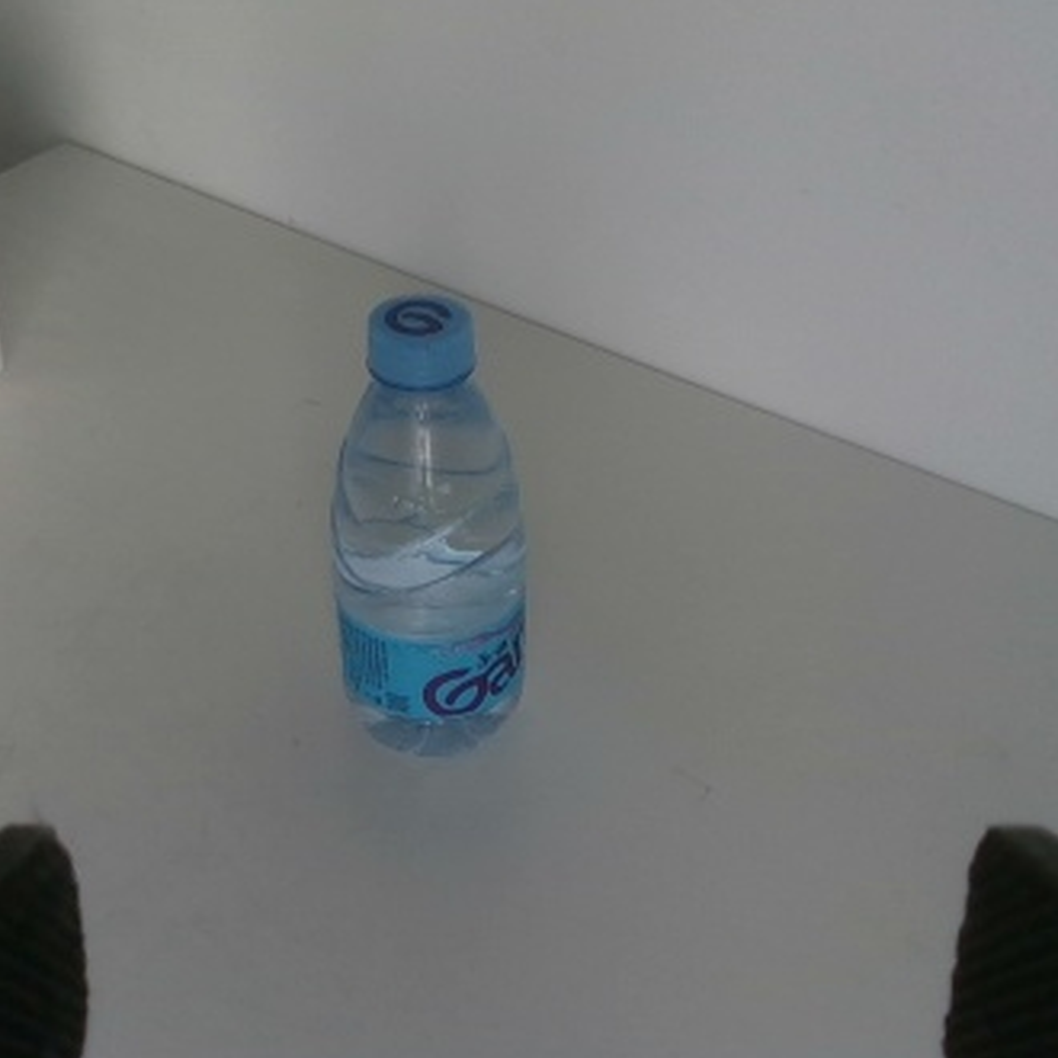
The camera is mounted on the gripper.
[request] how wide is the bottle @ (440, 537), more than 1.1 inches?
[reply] Yes
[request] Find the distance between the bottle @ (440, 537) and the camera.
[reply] Approx. 0.441 meters
